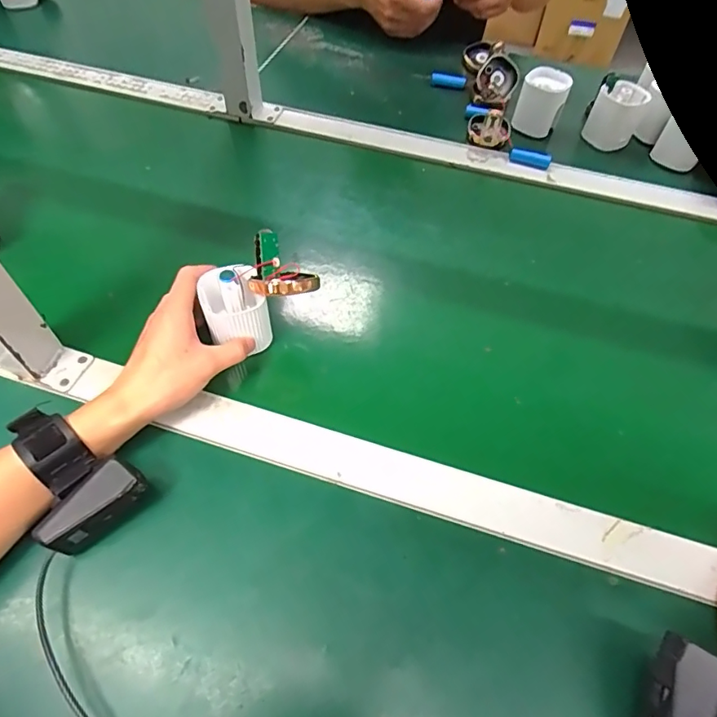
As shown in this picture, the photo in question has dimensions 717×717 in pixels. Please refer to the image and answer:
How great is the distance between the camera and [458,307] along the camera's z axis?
502 mm

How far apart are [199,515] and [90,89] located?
0.69m

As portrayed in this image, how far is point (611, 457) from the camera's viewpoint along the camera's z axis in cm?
40.9

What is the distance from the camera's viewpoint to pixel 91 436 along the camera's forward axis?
34.7 centimetres

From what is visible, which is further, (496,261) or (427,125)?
(427,125)

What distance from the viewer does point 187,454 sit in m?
0.39

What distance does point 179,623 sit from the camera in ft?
1.08

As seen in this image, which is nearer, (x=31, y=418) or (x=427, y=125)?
(x=31, y=418)

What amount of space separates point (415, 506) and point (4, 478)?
281 mm

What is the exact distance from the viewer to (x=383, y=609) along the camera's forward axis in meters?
0.33

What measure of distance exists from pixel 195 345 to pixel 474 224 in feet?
1.13

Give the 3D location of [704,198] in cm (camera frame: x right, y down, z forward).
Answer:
(42.6, -19.7, 61.4)

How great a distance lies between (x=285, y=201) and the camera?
605 mm

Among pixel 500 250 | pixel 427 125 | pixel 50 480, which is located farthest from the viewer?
pixel 427 125

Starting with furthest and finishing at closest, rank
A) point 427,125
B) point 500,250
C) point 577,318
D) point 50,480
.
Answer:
1. point 427,125
2. point 500,250
3. point 577,318
4. point 50,480

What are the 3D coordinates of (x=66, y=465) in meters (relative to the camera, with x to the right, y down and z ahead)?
(-0.203, 0.074, 0.343)

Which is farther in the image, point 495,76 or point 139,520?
point 495,76

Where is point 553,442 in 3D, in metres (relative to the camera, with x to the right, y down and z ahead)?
(0.163, 0.070, 0.416)

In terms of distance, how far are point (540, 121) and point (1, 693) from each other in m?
0.80

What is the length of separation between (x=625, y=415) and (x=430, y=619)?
24.4 centimetres

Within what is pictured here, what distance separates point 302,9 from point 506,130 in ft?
1.51

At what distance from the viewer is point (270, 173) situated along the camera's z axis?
0.64m

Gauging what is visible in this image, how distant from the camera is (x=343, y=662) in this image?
317 millimetres
